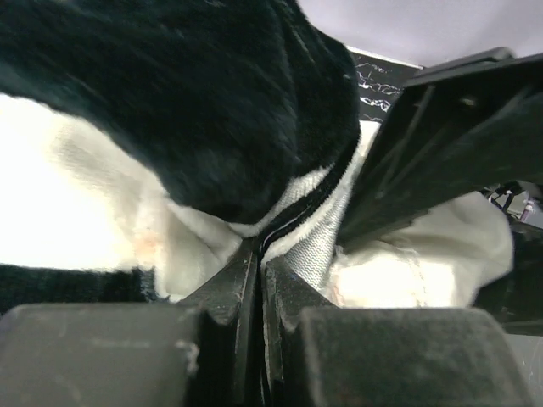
Comparing the point at column 31, row 360 and the point at column 343, row 19, the smaller distance from the camera belongs to the point at column 31, row 360.
Comparing how far the point at column 223, row 276 and the point at column 467, row 50 are from the camera, the farther is the point at column 467, row 50.
The distance from the camera to the point at column 424, row 340 is 1.3 inches.
Out of the point at column 137, row 365 and the point at column 505, row 19, closest to the camera is the point at column 137, row 365.
